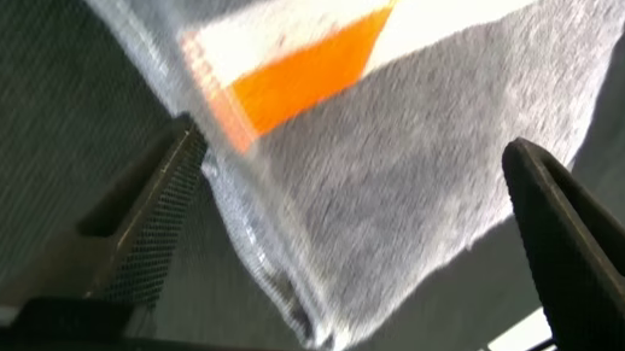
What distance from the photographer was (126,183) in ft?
0.296

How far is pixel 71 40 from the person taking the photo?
9.0 centimetres

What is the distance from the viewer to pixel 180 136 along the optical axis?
105mm

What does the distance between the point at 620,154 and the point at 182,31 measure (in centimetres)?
33.6

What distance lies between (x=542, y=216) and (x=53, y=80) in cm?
12.2

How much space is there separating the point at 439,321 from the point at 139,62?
236mm

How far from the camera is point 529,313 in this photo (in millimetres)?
342

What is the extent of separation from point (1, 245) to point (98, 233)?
43mm

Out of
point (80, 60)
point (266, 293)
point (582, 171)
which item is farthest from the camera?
point (582, 171)

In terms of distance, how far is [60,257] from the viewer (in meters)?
0.073

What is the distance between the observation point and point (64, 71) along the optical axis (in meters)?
0.092

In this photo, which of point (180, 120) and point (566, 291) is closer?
point (566, 291)

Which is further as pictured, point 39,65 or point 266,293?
point 266,293

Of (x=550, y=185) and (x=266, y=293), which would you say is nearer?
(x=550, y=185)

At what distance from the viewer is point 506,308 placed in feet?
1.005

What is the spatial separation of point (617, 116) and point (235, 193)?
0.903ft

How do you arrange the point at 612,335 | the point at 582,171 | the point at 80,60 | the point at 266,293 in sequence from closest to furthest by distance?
the point at 612,335, the point at 80,60, the point at 266,293, the point at 582,171

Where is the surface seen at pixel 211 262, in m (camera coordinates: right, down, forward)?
(-0.035, 0.030, 0.135)

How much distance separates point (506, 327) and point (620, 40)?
23.2cm

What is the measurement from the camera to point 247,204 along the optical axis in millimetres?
119

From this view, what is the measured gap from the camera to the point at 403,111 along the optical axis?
0.457 ft

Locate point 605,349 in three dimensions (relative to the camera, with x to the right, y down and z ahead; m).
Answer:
(0.055, 0.032, 0.072)

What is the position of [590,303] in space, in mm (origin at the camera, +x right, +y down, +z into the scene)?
(55, 25, 77)
